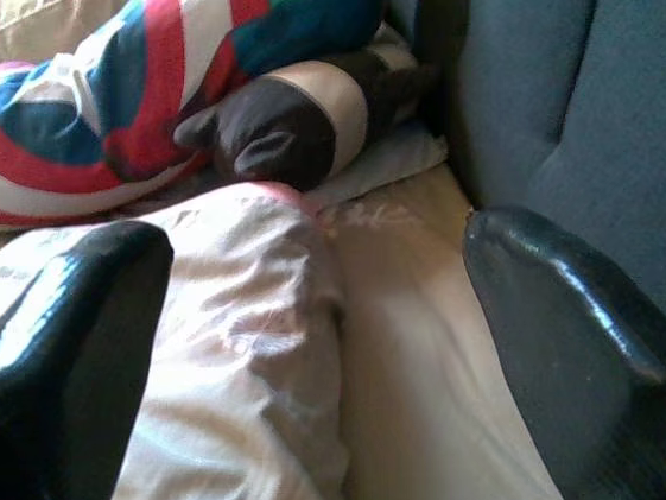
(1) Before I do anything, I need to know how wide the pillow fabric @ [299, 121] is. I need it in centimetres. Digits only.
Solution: 12.9
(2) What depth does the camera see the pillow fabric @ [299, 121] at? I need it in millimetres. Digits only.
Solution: 509
